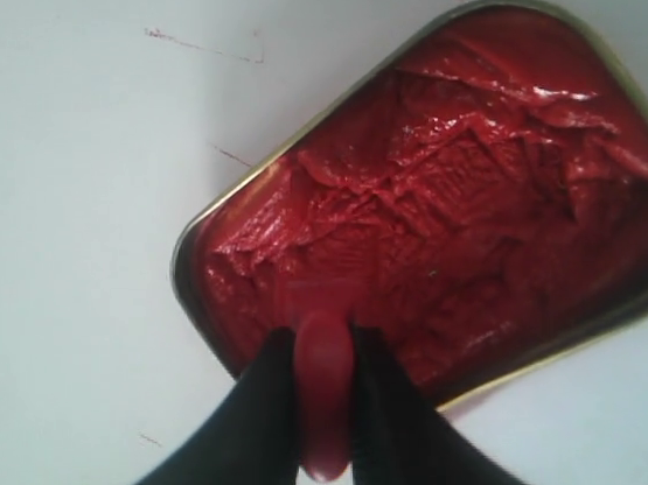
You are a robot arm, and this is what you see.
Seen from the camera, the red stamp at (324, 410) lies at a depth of 10.4 cm.
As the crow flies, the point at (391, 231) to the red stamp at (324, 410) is 7.0 cm.
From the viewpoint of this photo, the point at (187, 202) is 19.6 cm away.
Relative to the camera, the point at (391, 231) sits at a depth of 16.3 cm.
